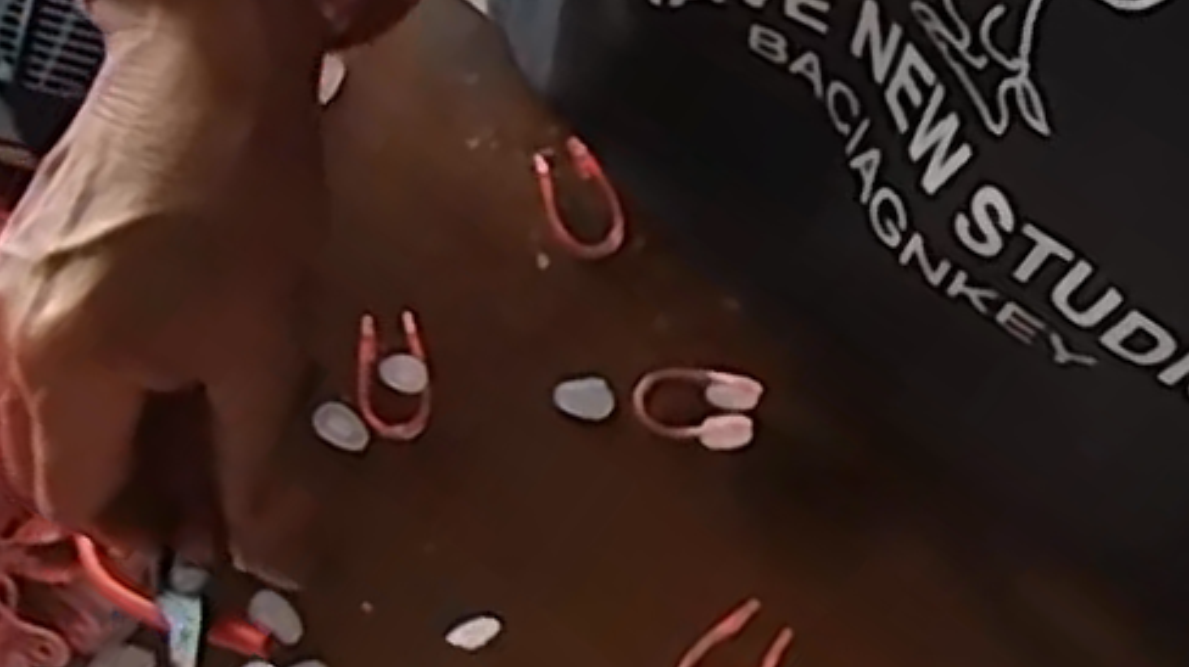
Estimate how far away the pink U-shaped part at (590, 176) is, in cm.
46.1
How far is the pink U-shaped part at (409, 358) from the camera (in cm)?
44.2
